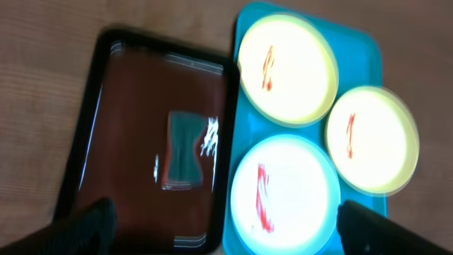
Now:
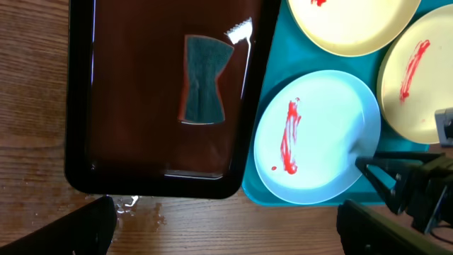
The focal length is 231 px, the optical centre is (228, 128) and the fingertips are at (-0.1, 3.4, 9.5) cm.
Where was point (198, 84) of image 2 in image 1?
[179, 149]
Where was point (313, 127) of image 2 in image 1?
[281, 185]
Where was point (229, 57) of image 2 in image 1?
[204, 128]
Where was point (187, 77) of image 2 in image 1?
[170, 144]
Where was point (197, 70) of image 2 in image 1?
[179, 138]
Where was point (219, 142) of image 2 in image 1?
[199, 203]
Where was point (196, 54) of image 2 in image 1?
[178, 125]
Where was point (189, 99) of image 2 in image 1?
[171, 162]
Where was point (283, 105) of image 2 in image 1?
[253, 164]
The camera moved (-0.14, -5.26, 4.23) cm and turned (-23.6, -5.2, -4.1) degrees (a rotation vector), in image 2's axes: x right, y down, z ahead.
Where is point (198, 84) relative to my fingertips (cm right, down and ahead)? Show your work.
In image 1: (179, 149)
Lens distortion: small
Without the rotation = (179, 149) rotated by (23.6, 5.2, 4.1) degrees = (201, 49)
Shift in y = 49 - 84 = -35 px
Pixels from centre = 49 - 128 = -79 px
Depth = (focal length * move down - pixels from centre * move ahead) / shift = (231 * (-5.26) - (-79) * 4.23) / (-35) = (-1215.06 - (-334.17)) / (-35) = -880.89 / (-35) = 25.2 cm
Right of the camera = (x - centre x) * depth / focal length = (198 - 228) * 25.2 / 231 = -3.3 cm
Down from the camera = (y - centre y) * depth / focal length = (84 - 128) * 25.2 / 231 = -4.8 cm
From the fingertips = (right, down, depth) - fingertips = (-3.3, -4.8, 25.2) - (-0.1, 3.4, 9.5) = (-3.2, -8.2, 15.7) cm
Between the fingers? no
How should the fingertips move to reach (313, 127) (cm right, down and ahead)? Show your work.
In image 1: (281, 185)
Lens distortion: small
Without the rotation = (281, 185) rotated by (23.6, 5.2, 4.1) degrees = (302, 93)
Shift in y = 93 - 127 = -34 px
Pixels from centre = 93 - 128 = -35 px
Depth = (focal length * move down - pixels from centre * move ahead) / shift = (231 * (-5.26) - (-35) * 4.23) / (-34) = (-1215.06 - (-148.05)) / (-34) = -1067.01 / (-34) = 31.4 cm
Right of the camera = (x - centre x) * depth / focal length = (313 - 228) * 31.4 / 231 = 11.6 cm
Down from the camera = (y - centre y) * depth / focal length = (127 - 128) * 31.4 / 231 = -0.1 cm
From the fingertips = (right, down, depth) - fingertips = (11.6, -0.1, 31.4) - (-0.1, 3.4, 9.5) = (11.7, -3.5, 21.9) cm
Between the fingers? no
